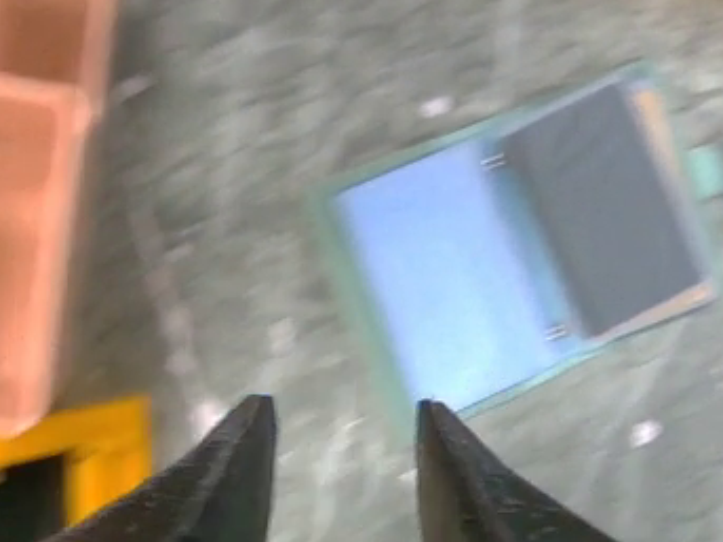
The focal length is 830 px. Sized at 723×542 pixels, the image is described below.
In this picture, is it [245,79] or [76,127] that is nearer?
[76,127]

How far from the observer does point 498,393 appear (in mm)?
322

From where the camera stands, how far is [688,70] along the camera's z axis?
0.35 meters

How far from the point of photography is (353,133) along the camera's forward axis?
312 mm

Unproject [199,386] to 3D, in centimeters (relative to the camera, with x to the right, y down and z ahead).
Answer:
(-5.8, 4.2, 29.5)

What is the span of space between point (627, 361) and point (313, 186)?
148 millimetres

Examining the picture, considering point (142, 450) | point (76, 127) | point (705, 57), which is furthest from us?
point (705, 57)

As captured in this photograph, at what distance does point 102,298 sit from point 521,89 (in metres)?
0.18

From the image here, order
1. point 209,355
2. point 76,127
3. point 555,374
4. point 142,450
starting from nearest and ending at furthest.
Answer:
point 76,127 < point 142,450 < point 209,355 < point 555,374

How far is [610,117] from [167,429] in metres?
0.21

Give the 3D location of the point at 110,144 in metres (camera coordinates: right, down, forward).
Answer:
(-0.088, -0.044, 0.289)

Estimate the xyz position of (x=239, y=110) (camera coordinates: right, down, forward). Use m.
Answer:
(-0.044, -0.058, 0.301)

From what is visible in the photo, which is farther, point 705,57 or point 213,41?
point 705,57

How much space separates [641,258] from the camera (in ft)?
1.11

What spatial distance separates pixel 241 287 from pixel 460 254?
8.4 centimetres

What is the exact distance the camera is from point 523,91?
330 mm

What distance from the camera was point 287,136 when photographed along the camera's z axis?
30.5 cm

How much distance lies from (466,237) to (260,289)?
0.266 ft

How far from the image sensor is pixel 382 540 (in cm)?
31.2

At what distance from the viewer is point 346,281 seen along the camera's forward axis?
30.8 cm

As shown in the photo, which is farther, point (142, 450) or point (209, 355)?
point (209, 355)

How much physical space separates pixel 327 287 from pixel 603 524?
5.99 inches

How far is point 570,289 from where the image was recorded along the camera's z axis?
0.33m
